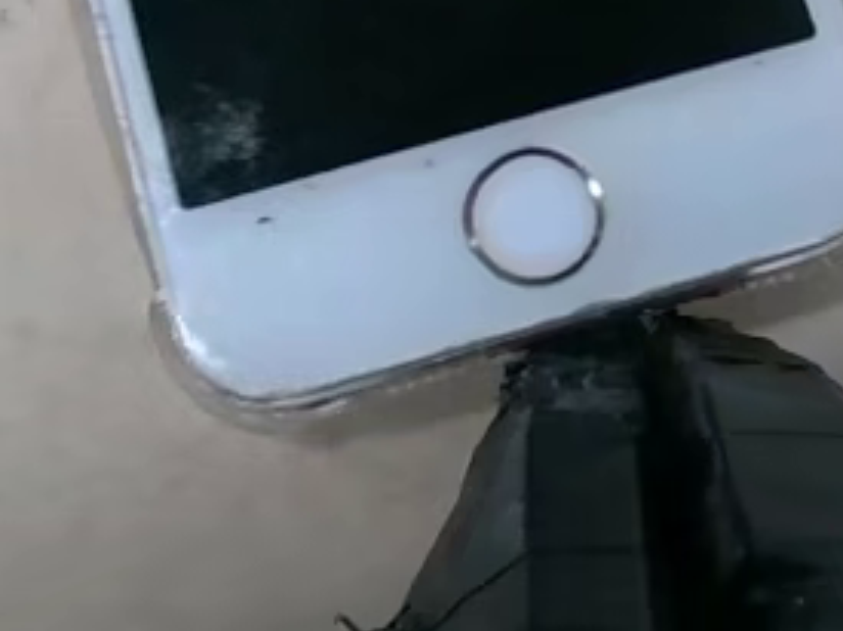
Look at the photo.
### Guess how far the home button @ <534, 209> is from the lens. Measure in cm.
9.4cm from the camera.

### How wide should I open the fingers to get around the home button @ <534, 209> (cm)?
Around 1.0cm across.

